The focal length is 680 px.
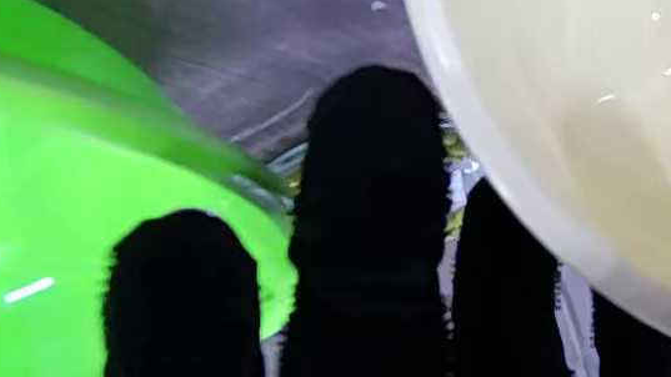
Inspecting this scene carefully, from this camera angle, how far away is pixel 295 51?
16.5 cm

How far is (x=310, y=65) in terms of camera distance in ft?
0.562

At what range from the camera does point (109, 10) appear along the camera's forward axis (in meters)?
0.144

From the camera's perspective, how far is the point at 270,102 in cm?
18.2

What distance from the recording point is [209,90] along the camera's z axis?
17.2 cm
